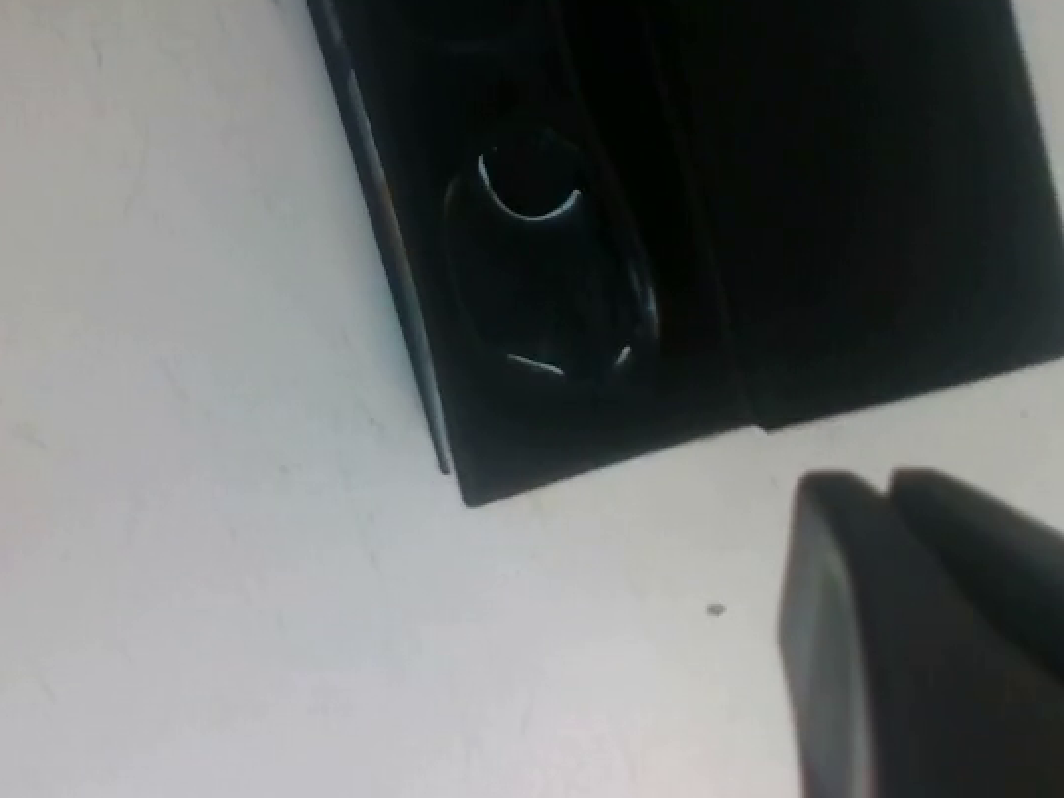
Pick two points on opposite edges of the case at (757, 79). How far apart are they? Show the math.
Physical size ≈ 13.5 cm
Endpoints: (359, 179), (1012, 16)
Size in pixels = √((1012 − 359)² + (179 − 16)²) = 673 px
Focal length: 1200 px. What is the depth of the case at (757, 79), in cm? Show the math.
Distance = focal length × physical size ÷ size in pixels = 1200 × 13.5 ÷ 673 = 24.1 cm
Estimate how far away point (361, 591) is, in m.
0.281
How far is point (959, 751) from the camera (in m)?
0.073
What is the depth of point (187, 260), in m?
0.272
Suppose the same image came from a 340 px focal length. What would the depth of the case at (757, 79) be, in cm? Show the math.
Distance = focal length × physical size ÷ size in pixels = 340 × 13.5 ÷ 673 = 6.8 cm
